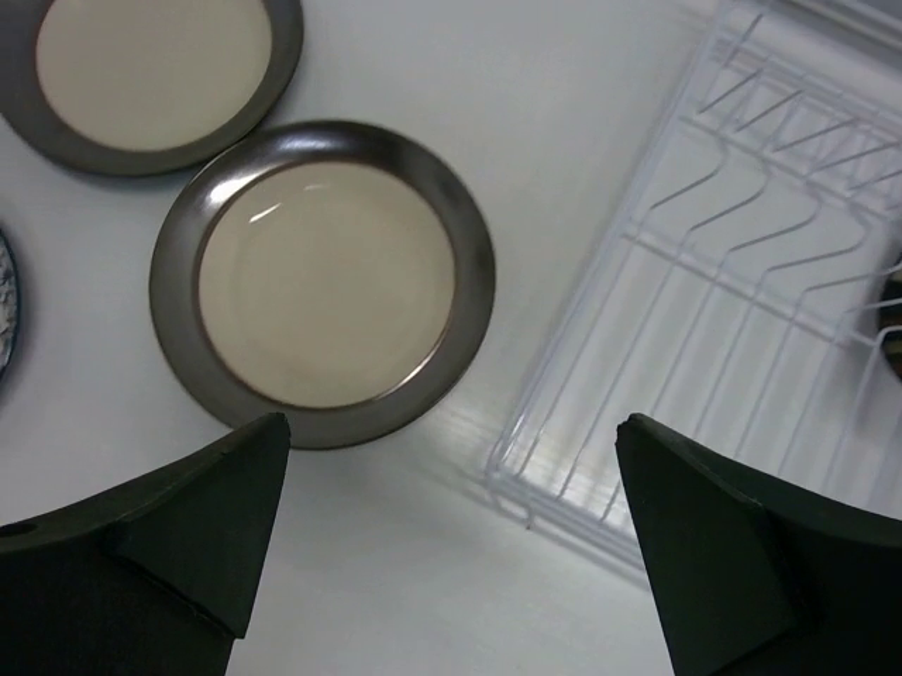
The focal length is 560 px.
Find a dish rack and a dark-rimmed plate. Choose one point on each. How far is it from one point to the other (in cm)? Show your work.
Dish rack: pixel (719, 317), depth ≈ 39.8 cm
Dark-rimmed plate: pixel (271, 151), depth ≈ 38.3 cm
Difference in the image plane ≈ 33.8 cm
Depth difference = 39.8 − 38.3 = 1.5 cm
Straight-line distance = √(difference in the image plane² + depth difference²) = √(33.8² + 1.5²) = 33.8 cm
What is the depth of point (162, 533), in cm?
8.5
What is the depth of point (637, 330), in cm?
39.3
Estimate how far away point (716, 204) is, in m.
0.415
